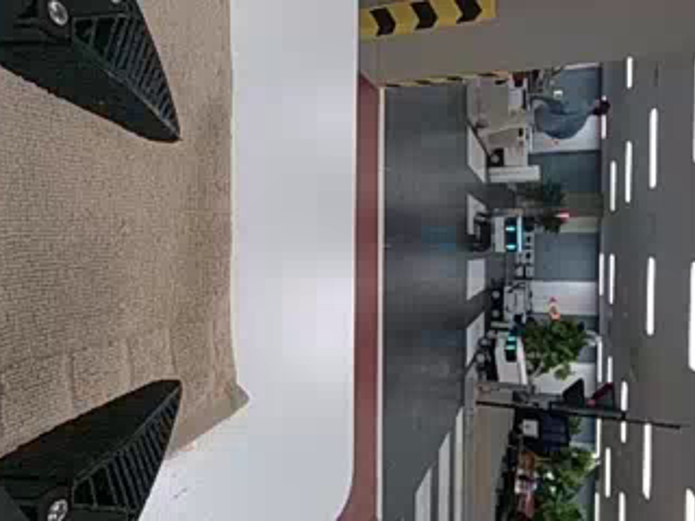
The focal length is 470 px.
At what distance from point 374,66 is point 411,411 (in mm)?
2722

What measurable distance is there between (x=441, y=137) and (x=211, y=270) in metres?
4.899

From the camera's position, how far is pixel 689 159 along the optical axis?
18.473 ft

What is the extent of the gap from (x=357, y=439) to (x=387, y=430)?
56.6 centimetres

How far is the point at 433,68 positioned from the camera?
8.445 ft

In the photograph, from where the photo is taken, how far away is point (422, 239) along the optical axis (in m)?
4.196

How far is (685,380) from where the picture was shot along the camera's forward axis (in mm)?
5598

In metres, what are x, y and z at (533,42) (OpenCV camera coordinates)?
(0.899, -1.058, 2.229)

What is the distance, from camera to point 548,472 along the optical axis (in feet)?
36.670

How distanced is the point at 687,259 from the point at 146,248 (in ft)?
22.584

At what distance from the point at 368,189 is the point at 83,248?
2.765 m

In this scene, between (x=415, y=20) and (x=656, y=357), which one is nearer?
(x=415, y=20)

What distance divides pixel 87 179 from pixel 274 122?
0.189m

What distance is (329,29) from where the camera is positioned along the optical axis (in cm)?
46.5

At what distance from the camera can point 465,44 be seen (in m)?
2.257

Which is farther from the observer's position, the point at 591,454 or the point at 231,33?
the point at 591,454

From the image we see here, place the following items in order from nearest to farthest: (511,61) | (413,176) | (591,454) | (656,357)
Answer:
1. (511,61)
2. (413,176)
3. (656,357)
4. (591,454)

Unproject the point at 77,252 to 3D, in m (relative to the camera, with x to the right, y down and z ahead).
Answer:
(-0.122, -0.003, 0.217)

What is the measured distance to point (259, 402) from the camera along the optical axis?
0.368m

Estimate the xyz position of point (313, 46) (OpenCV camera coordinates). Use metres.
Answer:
(-0.031, -0.199, 0.438)

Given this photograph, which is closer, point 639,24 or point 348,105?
point 348,105

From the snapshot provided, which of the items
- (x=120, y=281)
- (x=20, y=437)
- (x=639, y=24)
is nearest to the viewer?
(x=20, y=437)

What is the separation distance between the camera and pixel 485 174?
8240 mm
